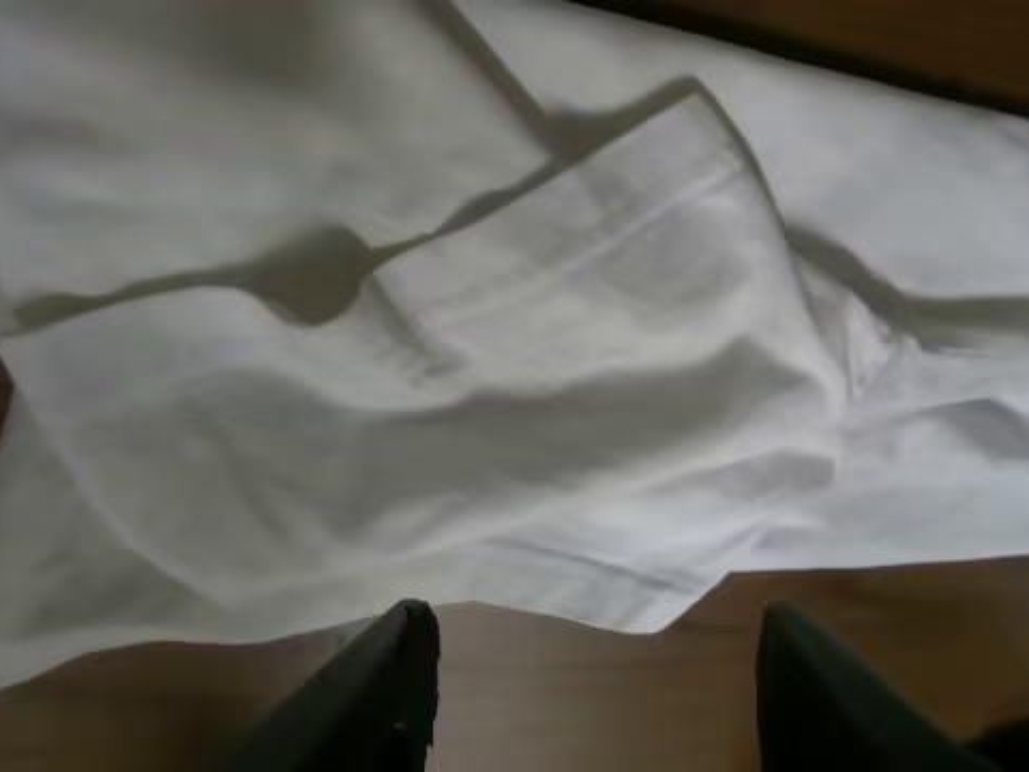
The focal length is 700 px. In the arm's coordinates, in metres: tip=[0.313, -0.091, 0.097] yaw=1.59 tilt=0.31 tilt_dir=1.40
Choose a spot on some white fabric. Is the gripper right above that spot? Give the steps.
White fabric: at (618, 404)
Where the gripper would land: (465, 333)
Gap right in the picture ≈ 0.042 m
Gap up in the picture ≈ -0.027 m
Picture right, in the arm's axes = (cos(yaw), sin(yaw)) = (cos(1.59), sin(1.59)) = (-0.019, 1.000)
Picture up, in the arm's axes = (-sin(yaw), cos(yaw)) = (-1.000, -0.019)
Move = gap right × picture right + gap up × picture up = 0.042 × (-0.019, 1.000) + (-0.027) × (-1.000, -0.019) = (0.026, 0.043) m
Target = tip + move = (0.313, -0.091) + (0.026, 0.043) = (0.339, -0.048) m
Length of the move = √(0.026² + 0.043²) = 0.050 m
Lined up (within 0.02 m)? 0.050 ≥ 0.02, so no
